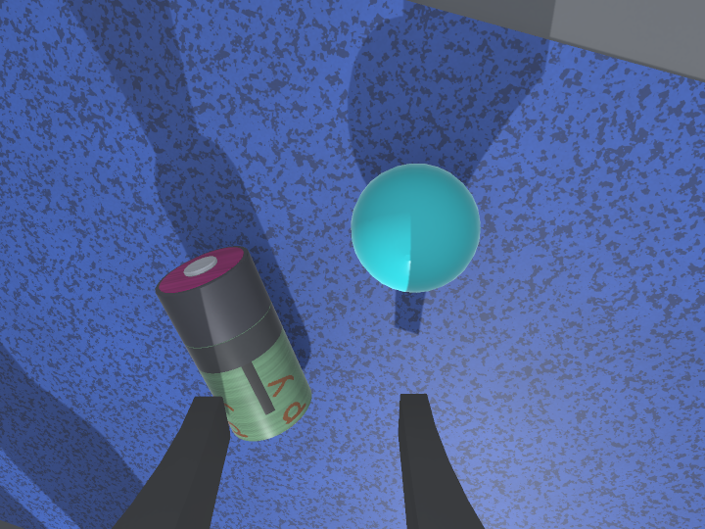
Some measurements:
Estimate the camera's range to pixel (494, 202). 11.9cm or so.
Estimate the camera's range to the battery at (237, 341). 12.5cm or so.
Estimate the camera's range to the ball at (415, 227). 9.6cm or so.
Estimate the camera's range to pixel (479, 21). 10.1cm or so.
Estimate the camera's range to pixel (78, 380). 18.2cm or so.
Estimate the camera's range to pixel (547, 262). 12.3cm or so.
